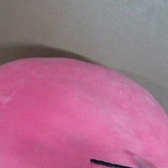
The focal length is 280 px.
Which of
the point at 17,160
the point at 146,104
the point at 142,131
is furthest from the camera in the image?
the point at 146,104

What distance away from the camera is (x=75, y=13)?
0.251 meters

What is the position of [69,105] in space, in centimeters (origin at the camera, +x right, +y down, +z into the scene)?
(-0.9, 1.3, 16.7)

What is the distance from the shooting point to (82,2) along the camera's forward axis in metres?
0.249

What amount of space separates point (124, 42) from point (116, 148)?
126mm

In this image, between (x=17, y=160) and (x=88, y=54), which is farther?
(x=88, y=54)

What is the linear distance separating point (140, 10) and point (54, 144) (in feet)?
0.507

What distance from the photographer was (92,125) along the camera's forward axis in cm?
16.6

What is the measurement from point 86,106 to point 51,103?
21mm

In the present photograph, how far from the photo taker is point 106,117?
17.1 cm

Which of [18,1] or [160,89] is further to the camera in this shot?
[160,89]

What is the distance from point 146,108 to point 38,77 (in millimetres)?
74

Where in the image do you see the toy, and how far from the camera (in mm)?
[67,153], 156 mm

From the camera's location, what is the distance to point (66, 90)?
17.2 centimetres

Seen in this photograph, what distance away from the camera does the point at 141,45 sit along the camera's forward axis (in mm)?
267

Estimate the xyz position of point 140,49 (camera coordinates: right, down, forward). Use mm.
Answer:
(51, -31, 268)

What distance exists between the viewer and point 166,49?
0.271 metres

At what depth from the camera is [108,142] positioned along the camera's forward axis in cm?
16.4
